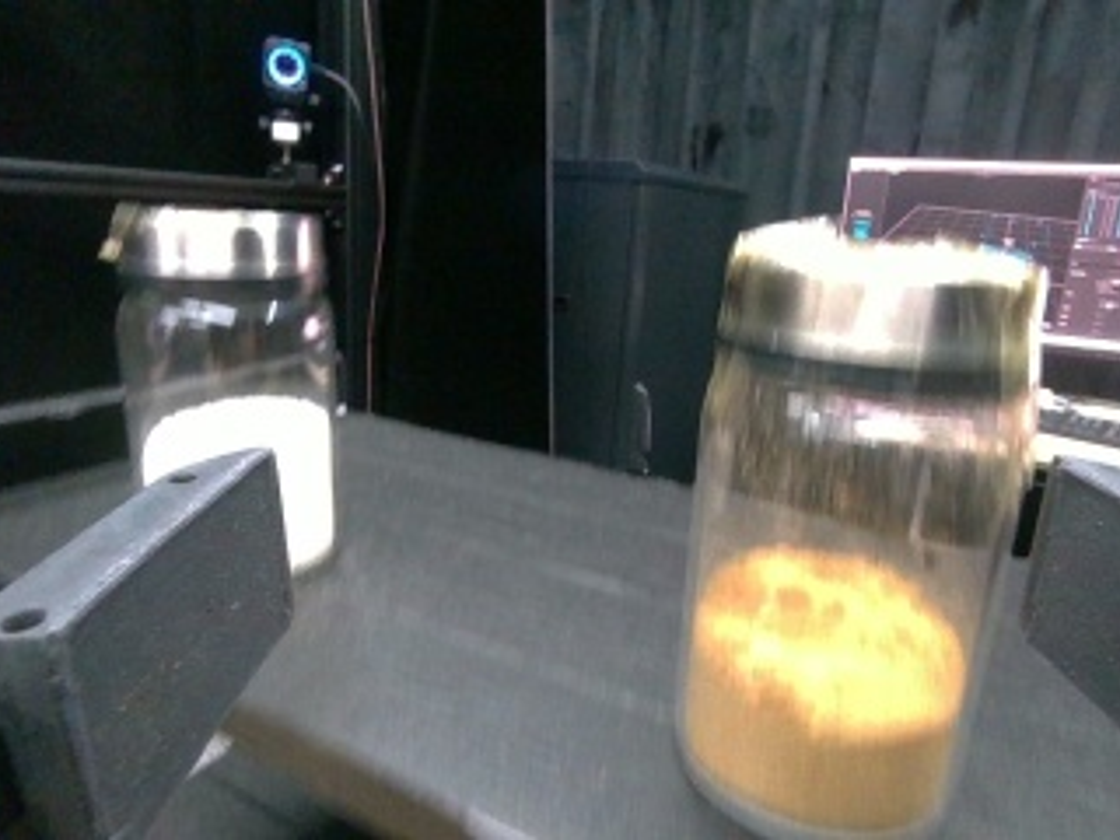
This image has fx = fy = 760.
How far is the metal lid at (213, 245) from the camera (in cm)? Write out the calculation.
True size ≈ 1.8 cm
Edges: (212, 277), (215, 211)
Size in pixels = √((215 − 212)² + (277 − 211)²) = 66 px
Depth = focal length × true size ÷ size in pixels = 760 × 1.8 ÷ 66 = 20.7 cm
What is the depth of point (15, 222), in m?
0.99
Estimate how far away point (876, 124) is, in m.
2.09
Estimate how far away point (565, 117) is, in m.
2.59
